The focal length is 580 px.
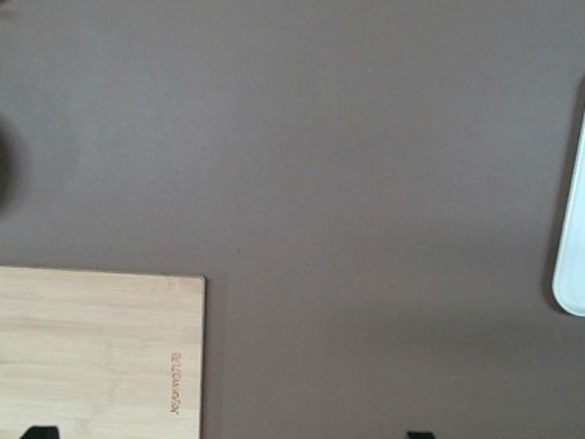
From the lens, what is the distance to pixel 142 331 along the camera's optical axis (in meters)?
0.62

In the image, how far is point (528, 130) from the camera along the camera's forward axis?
0.62 m

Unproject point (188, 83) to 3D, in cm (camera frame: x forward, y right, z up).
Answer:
(61.2, -10.9, 14.2)

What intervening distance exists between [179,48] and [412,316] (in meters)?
0.38

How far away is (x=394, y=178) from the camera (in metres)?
0.62

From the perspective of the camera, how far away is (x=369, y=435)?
640 mm

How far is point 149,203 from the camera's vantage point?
2.038ft

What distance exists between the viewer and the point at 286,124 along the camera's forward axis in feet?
2.02

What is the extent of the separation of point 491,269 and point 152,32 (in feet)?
1.43

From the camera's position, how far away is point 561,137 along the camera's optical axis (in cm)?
61.7

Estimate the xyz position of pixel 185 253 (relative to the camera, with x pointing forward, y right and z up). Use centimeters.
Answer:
(62.5, -11.6, -3.7)

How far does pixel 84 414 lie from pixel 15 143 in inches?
12.01

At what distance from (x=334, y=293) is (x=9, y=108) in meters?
0.40

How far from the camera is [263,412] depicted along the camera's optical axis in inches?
25.14

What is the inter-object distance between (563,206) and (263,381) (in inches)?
14.55

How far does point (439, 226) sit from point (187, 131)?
0.28m

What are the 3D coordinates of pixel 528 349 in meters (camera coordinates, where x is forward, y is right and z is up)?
(0.633, 0.255, -0.141)

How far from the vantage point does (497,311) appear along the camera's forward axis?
2.068 feet
